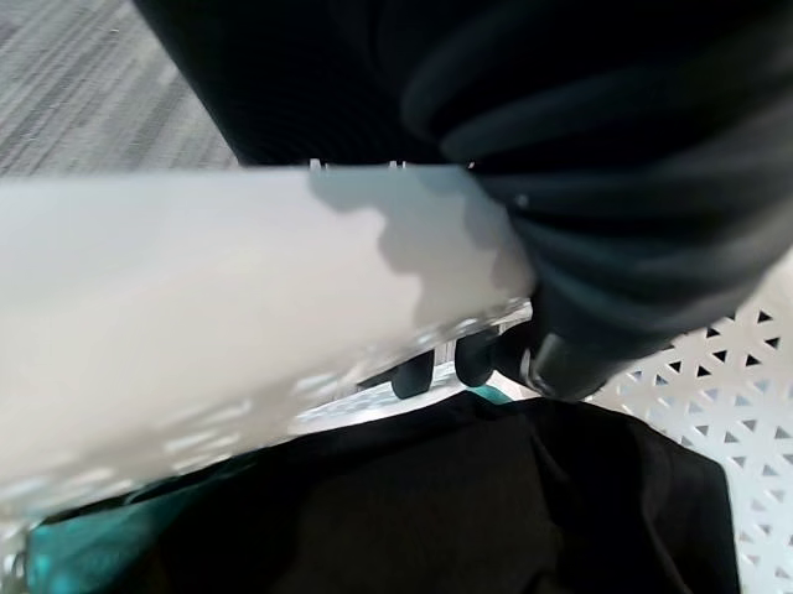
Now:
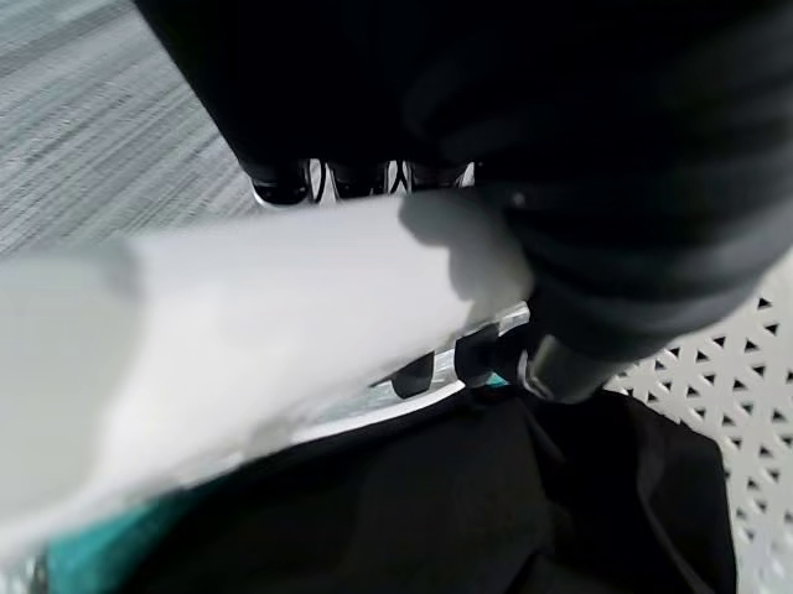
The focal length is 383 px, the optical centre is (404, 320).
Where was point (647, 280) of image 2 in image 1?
on the gripper
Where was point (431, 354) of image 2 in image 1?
on the gripper
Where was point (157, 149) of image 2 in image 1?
hidden
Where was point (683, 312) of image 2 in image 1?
on the gripper
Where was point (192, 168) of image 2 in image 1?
hidden
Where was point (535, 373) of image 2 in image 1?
on the gripper
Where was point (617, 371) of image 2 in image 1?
on the gripper
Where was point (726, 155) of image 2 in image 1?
on the gripper
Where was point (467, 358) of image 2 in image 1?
on the gripper
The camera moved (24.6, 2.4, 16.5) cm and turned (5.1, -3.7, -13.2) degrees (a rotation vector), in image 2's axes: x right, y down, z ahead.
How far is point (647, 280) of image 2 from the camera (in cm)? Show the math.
Match in image 1: it moves with the camera, so can't triangulate
Estimated depth ≈ 6.2 cm
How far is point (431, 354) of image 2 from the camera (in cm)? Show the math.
Match in image 1: it moves with the camera, so can't triangulate
Estimated depth ≈ 10.2 cm
